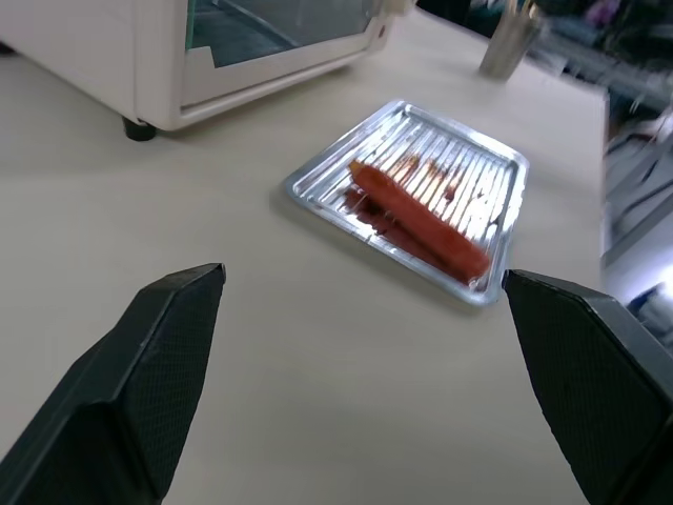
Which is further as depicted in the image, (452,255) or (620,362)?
(452,255)

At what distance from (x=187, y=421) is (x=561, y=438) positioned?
6.9 cm

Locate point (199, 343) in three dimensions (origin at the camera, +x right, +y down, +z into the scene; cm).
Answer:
(-2.7, 1.8, 8.1)

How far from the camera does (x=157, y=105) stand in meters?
0.23

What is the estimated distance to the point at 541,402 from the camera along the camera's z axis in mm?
83

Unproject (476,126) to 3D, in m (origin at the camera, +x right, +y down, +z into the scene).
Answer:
(0.146, -0.133, 0.429)

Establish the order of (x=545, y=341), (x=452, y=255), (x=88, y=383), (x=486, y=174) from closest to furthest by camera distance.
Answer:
(x=88, y=383)
(x=545, y=341)
(x=452, y=255)
(x=486, y=174)

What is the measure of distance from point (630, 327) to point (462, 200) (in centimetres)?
27.0

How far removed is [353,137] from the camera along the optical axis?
13.59 inches

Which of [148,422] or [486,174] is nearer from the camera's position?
[148,422]

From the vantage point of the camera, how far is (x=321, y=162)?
0.30 metres

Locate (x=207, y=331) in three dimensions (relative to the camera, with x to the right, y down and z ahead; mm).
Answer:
(-27, 16, 86)

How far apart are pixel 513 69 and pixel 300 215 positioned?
19.93 inches

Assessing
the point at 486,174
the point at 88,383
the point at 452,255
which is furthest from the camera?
the point at 486,174

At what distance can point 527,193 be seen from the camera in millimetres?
359

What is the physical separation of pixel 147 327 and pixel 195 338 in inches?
0.56

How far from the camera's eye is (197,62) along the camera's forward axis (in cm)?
23.9

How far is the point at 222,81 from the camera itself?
0.26m

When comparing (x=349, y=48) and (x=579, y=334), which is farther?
(x=349, y=48)

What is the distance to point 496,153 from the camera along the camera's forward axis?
1.301ft

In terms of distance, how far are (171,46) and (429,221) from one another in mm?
177

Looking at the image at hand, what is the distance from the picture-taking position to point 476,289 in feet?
0.82

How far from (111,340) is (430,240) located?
8.81 inches
